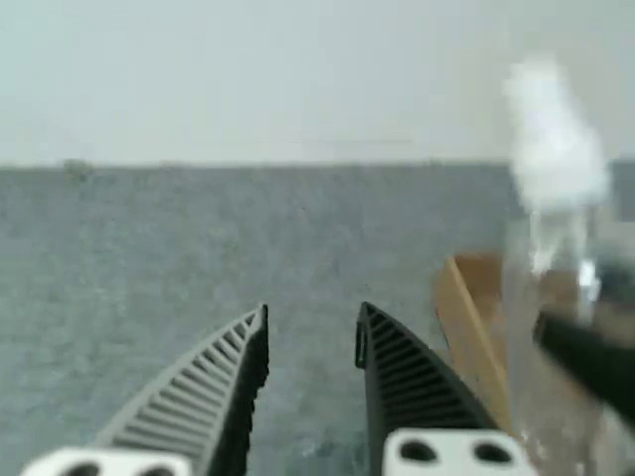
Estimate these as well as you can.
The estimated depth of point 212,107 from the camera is 45.9 cm.
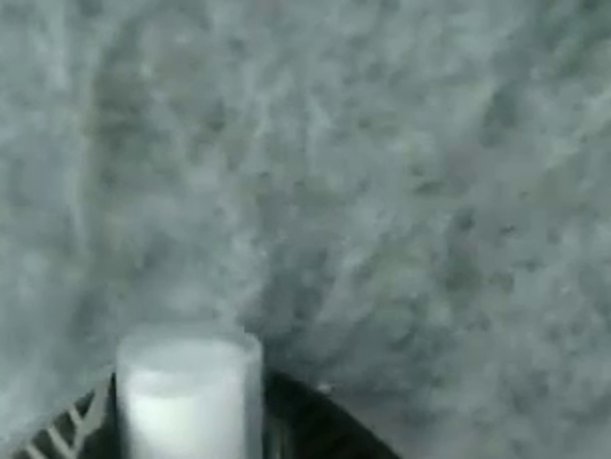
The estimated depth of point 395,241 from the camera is 11.0 cm.
